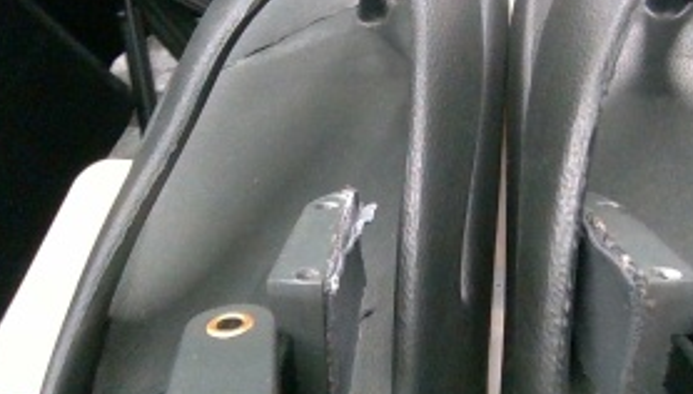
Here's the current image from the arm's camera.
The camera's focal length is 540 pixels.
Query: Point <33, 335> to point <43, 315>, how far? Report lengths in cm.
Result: ~1.5 cm
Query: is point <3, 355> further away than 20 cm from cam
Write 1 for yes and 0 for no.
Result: 1
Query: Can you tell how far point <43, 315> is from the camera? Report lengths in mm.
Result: Close to 428 mm.
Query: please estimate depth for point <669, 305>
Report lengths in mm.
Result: Roughly 66 mm.
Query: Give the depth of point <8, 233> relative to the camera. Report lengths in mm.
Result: Looks like 908 mm.
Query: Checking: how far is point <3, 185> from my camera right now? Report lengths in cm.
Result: Around 88.3 cm.
